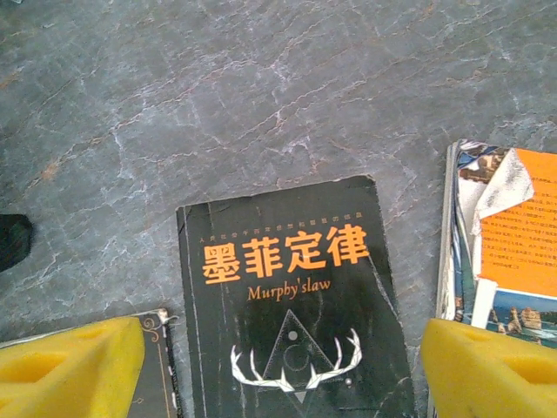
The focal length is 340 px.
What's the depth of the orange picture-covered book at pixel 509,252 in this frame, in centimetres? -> Looks like 23.4 cm.
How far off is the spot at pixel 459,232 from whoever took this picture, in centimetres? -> Close to 23.6 cm.
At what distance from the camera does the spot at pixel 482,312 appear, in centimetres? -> The spot at pixel 482,312 sits about 22.4 cm away.
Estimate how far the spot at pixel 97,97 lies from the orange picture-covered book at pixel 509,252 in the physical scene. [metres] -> Approximately 0.349 m.
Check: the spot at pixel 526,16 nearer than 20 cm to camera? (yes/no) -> No
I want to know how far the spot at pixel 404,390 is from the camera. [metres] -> About 0.219 m from the camera.
